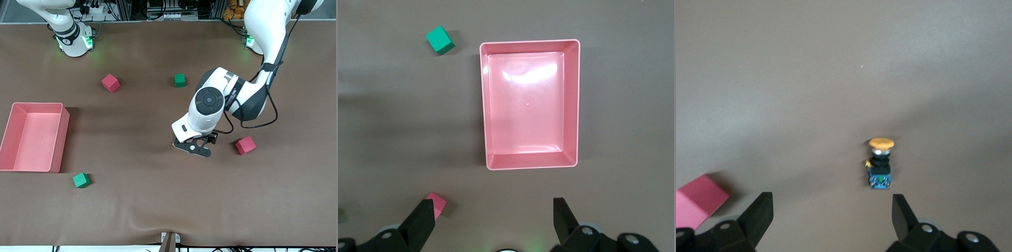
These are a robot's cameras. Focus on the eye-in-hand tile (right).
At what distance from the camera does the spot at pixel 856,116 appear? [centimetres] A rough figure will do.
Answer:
Roughly 34 cm from the viewpoint.
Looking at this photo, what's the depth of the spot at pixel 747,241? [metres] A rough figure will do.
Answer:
About 0.09 m.
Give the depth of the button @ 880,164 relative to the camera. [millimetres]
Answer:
Roughly 323 mm.
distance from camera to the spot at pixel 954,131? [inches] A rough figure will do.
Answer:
I'd estimate 13 in.
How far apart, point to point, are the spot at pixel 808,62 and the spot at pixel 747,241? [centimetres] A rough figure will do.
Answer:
approx 28 cm
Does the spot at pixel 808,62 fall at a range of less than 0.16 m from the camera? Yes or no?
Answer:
no
